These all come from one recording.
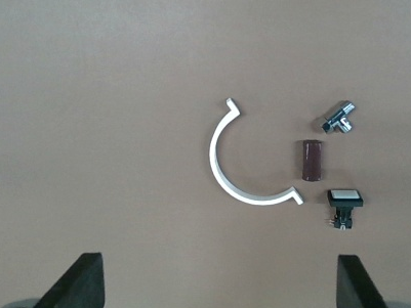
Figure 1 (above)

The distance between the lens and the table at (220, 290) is 0.70 m.
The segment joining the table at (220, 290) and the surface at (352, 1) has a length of 0.52 m.
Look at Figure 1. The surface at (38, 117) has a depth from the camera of 0.67 m.
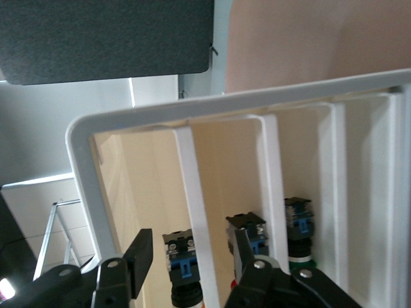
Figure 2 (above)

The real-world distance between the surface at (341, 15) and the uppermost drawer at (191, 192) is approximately 0.28 m.
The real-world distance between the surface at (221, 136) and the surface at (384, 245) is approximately 0.21 m.
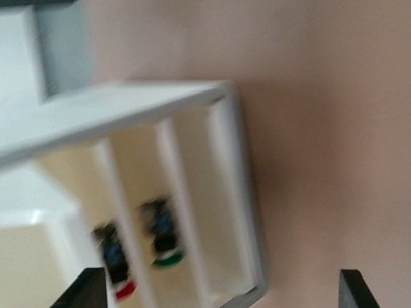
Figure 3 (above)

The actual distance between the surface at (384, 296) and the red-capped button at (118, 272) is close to 0.27 m.
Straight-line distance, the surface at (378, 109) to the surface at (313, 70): 0.07 m.
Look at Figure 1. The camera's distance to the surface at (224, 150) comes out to 0.64 m.
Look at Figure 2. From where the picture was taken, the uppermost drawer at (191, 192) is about 0.19 m away.
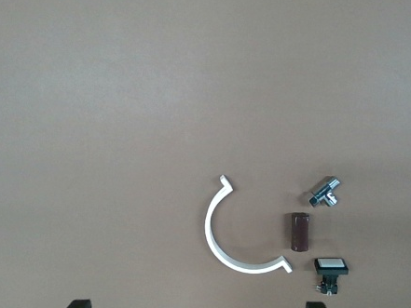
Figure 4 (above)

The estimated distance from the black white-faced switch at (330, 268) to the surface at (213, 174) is 0.25 m.
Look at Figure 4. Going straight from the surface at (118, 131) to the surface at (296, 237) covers 0.35 m.
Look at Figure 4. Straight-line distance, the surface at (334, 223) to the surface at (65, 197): 0.47 m.
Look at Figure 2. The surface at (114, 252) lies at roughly 0.17 m from the camera.
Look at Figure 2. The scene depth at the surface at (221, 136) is 0.25 m.
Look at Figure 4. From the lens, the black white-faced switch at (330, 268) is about 0.58 m away.
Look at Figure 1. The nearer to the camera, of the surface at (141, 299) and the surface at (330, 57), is the surface at (330, 57).
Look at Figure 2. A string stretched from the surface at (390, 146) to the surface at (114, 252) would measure 0.26 m.
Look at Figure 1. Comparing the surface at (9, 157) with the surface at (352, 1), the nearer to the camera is the surface at (352, 1).
